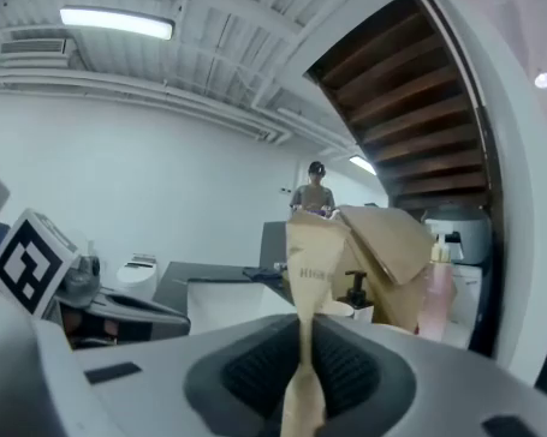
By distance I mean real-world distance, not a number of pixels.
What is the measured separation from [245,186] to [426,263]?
2.47m

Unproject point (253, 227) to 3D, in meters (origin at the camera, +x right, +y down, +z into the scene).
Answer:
(-0.300, 0.131, 2.679)

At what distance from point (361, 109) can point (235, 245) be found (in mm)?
2317

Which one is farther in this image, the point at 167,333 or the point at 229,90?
the point at 229,90

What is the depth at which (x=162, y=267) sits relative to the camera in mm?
2163

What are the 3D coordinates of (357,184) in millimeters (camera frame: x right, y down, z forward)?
(1809, -762, 3627)

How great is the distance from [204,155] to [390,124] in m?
2.30

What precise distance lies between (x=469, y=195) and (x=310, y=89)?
85.53 inches

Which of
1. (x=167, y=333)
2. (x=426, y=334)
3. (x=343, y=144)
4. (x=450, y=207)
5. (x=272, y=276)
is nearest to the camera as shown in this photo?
(x=167, y=333)

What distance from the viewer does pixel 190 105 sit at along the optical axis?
79.17 inches

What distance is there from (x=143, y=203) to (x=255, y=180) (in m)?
1.52

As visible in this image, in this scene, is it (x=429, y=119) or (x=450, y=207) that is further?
(x=429, y=119)

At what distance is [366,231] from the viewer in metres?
0.41

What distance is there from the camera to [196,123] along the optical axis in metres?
2.34

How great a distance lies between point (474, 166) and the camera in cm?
108.6

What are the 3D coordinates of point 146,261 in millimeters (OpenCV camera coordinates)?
(-1573, 503, 2043)

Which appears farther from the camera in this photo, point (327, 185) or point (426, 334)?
point (327, 185)

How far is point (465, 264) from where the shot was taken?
0.72m

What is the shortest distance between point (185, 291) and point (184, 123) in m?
2.51

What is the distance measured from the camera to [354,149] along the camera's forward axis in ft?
9.28

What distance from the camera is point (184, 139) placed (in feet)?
7.50

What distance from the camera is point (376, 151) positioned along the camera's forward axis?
6.218ft

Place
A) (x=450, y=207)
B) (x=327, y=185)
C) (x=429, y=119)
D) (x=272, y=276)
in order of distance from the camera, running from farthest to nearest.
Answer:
(x=327, y=185), (x=429, y=119), (x=450, y=207), (x=272, y=276)
